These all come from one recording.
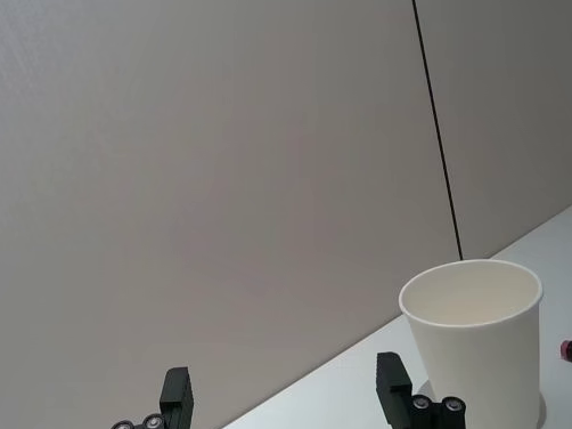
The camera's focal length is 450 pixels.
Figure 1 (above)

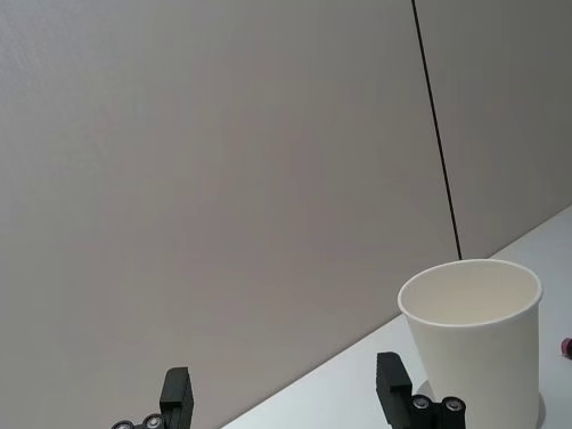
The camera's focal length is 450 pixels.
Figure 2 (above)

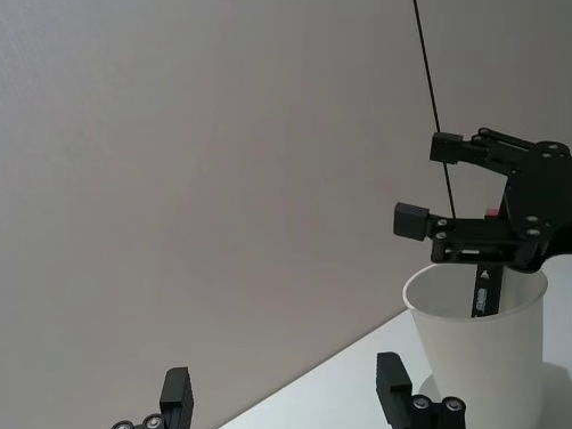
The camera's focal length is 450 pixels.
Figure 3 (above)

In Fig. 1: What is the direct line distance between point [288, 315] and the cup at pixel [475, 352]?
18.7 centimetres
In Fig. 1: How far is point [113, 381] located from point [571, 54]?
67.3 centimetres
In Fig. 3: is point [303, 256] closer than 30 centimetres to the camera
No
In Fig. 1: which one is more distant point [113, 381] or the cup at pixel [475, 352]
Point [113, 381]
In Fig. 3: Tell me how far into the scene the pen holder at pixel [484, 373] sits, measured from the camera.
27.9 centimetres
